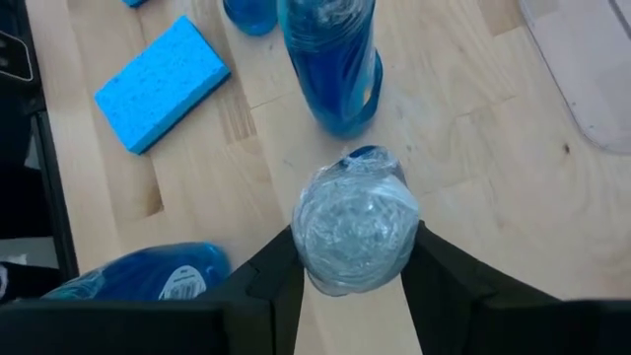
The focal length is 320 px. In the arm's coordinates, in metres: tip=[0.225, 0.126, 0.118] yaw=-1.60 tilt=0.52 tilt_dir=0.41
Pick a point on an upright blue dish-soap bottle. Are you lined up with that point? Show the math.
Upright blue dish-soap bottle: at (355, 229)
Spot straight below the gripper: (347, 233)
Gap right in the image: about 0.005 m
Gap up in the image: about 0.003 m
Image right, in the arm's axes = (cos(yaw), sin(yaw)) = (cos(-1.60), sin(-1.60)) = (-0.029, -1.000)
Image up, in the arm's axes = (-sin(yaw), cos(yaw)) = (1.000, -0.029)
Move = gap right * image right + gap up * image up = 0.005 * (-0.029, -1.000) + 0.003 * (1.000, -0.029) = (0.003, -0.005) m
New position = tip + move = (0.225, 0.126) + (0.003, -0.005) = (0.228, 0.121) m
Distance to move = sqrt(0.003^2 + (-0.005)^2) = 0.006 m
Lined up (within 0.02 m)? 0.006 < 0.02, so yes
